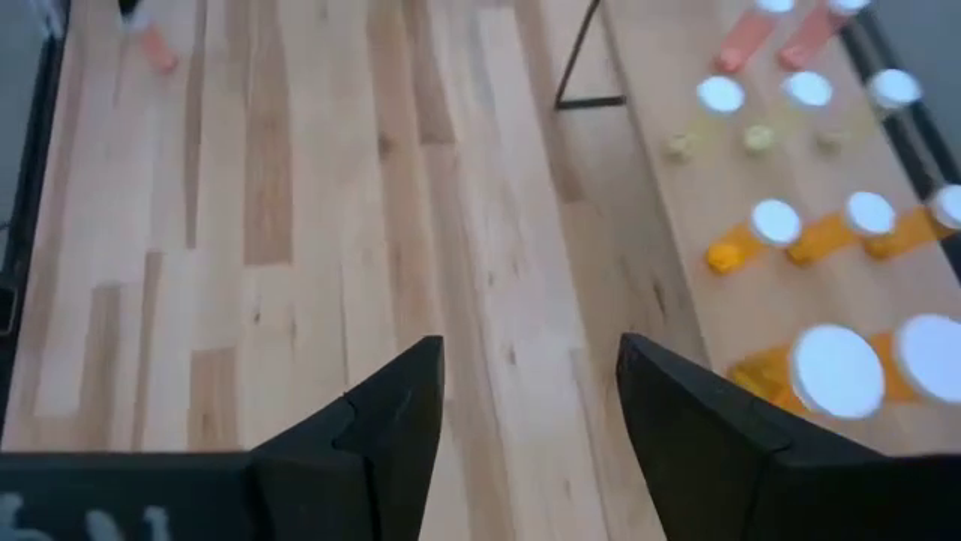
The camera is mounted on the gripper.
Before I pick it up, is the white cap at 835,362 wider than 0.98 in? Reply YES or NO. YES
